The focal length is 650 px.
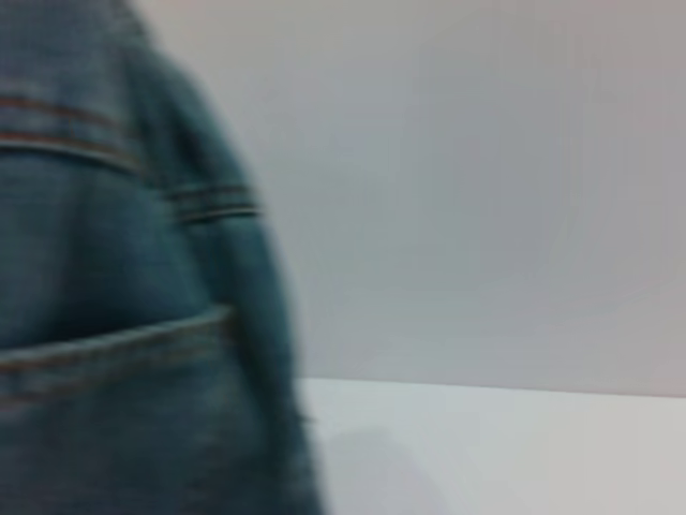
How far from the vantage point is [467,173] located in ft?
1.12

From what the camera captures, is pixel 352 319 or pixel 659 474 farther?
pixel 352 319

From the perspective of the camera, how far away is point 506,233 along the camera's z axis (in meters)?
0.34

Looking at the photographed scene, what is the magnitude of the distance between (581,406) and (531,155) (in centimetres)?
13.6

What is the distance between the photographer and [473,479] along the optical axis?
0.994 feet

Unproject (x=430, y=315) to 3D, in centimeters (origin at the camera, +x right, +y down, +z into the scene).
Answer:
(4.7, 3.3, 37.9)

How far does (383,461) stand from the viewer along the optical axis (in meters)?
0.33

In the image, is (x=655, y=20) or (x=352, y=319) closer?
(x=655, y=20)

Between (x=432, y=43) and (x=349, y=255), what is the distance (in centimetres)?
12.9

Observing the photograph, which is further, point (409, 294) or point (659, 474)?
point (409, 294)

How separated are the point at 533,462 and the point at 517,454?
0.01 metres

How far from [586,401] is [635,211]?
0.345 feet

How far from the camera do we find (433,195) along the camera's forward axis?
0.35 meters

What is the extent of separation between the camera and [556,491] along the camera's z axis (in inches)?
11.24

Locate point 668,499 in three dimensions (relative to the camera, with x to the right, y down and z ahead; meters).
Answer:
(0.131, 0.099, 0.270)

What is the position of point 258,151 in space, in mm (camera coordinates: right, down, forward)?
(-55, -64, 387)

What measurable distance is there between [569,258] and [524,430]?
0.300ft

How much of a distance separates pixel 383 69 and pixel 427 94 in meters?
0.03

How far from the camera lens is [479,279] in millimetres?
359

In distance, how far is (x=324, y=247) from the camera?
392 mm

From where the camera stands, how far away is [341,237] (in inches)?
15.16
